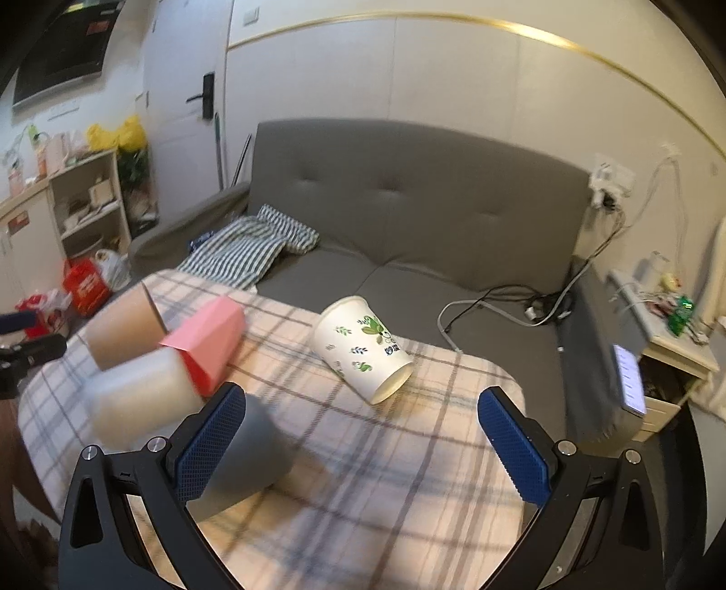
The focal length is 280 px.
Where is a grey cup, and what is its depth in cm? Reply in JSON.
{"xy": [247, 454], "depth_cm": 14.1}
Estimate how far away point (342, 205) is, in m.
0.851
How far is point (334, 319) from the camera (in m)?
0.243
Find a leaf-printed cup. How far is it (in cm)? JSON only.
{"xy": [363, 347], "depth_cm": 22.8}
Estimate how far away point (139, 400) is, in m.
0.153
